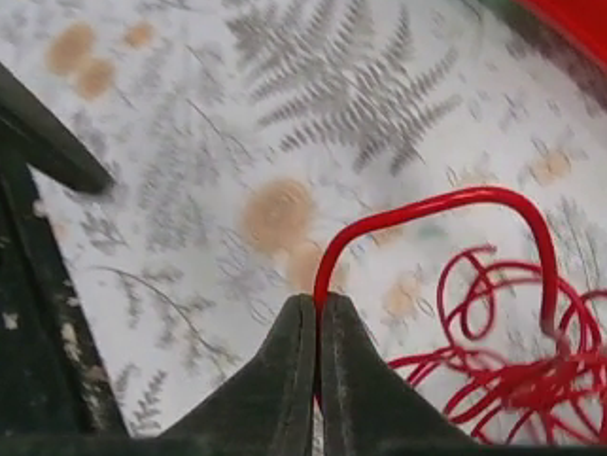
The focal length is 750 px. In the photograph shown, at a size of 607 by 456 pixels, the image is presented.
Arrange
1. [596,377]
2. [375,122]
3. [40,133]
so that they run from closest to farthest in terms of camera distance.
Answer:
[40,133], [596,377], [375,122]

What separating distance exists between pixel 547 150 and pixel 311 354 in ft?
0.792

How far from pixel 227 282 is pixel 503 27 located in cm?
18.1

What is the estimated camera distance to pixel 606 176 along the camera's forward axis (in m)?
0.303

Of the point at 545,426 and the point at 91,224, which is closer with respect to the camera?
the point at 545,426

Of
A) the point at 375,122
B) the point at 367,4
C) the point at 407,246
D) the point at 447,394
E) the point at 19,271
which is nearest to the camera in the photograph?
the point at 447,394

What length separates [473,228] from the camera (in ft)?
1.049

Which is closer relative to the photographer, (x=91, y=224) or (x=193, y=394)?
(x=193, y=394)

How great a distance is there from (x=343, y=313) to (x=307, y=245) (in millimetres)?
223

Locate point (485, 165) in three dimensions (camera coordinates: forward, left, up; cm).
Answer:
(32.9, -8.1, 2.8)

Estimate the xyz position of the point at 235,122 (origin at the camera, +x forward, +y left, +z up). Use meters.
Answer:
(0.401, 0.036, 0.057)

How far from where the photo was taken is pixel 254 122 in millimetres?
395

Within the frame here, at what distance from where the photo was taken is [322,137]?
0.372 m

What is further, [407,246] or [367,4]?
[367,4]

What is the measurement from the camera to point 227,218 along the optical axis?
1.237 feet

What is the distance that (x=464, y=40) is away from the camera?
360 mm

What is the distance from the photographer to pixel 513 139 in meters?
0.328

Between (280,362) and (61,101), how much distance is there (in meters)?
0.406

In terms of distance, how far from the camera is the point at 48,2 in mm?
517

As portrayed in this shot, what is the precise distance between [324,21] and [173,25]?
4.11 inches

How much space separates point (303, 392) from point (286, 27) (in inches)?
13.60

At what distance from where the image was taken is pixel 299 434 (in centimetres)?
8.1

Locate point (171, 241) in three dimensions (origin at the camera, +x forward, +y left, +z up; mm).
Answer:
(387, 68, -7)
